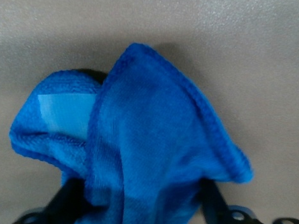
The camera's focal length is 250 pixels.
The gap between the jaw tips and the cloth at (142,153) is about 0.061 m.
